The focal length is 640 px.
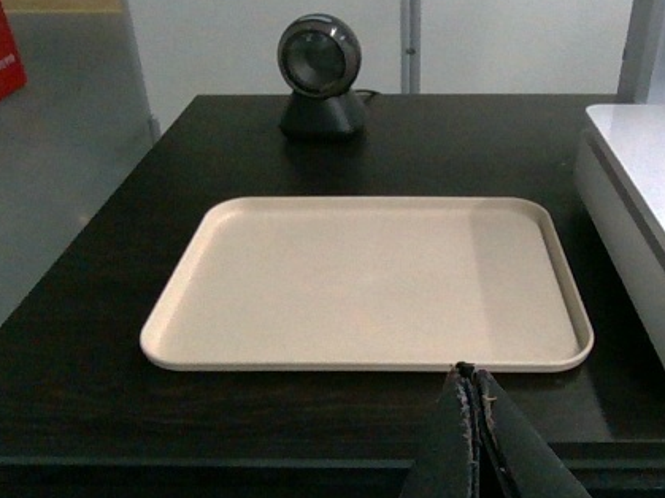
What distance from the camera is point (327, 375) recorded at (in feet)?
1.36

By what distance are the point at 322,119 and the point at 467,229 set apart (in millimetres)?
251

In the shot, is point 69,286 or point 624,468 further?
point 69,286

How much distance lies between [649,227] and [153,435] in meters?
0.33

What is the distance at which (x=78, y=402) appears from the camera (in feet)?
1.36

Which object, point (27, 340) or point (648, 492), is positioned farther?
point (27, 340)

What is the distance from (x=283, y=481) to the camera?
1.248 ft

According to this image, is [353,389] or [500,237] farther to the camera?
[500,237]

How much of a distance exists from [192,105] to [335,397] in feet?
1.83

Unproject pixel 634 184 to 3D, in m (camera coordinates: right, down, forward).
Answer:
(0.207, -0.044, 0.416)

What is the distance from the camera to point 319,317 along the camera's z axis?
1.517 feet

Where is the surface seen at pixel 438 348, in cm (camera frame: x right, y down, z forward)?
(7.1, 6.6, 42.0)

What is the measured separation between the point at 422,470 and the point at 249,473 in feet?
1.08

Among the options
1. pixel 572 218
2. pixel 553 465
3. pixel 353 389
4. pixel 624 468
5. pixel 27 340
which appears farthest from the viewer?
pixel 572 218

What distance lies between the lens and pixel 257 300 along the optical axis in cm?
48.5

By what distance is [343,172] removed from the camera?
26.00 inches

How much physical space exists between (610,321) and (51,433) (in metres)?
0.36

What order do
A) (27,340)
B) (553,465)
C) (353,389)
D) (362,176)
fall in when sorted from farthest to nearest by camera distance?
(362,176) → (27,340) → (353,389) → (553,465)

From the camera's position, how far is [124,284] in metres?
0.52

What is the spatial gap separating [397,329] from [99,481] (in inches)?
8.19

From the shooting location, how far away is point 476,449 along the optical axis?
0.261 feet

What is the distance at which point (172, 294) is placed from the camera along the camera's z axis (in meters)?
0.48

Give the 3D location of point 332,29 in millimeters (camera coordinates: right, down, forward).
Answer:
(1, -235, 684)
